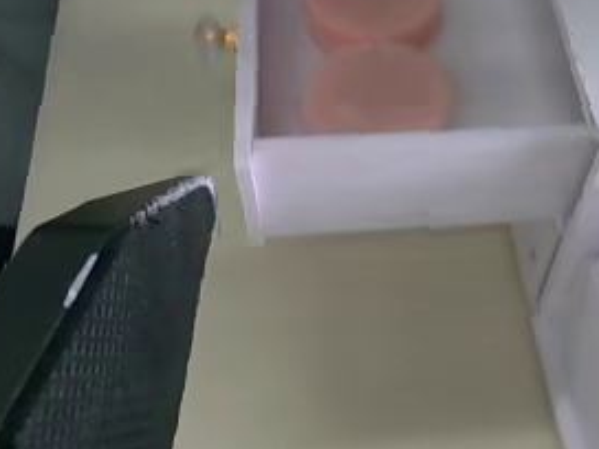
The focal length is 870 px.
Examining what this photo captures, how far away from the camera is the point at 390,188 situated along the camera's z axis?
0.927ft

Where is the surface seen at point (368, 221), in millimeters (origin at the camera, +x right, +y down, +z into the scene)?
(24, -1, 298)

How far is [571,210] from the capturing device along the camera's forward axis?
29.5cm

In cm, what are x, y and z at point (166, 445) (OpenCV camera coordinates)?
(-1.3, 2.2, 9.2)

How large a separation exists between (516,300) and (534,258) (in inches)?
1.33

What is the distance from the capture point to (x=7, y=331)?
0.064 meters

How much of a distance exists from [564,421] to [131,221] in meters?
0.273

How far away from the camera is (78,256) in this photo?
7.1 cm

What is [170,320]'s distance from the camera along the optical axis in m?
0.089

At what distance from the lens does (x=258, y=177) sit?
0.273m

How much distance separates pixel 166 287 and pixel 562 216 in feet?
0.775

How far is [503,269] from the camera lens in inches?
14.44

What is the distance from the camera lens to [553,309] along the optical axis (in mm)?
327

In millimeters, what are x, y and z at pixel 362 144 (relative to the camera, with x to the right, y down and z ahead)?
(20, -25, 265)

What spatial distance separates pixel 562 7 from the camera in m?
0.284

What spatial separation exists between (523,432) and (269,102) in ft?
0.515
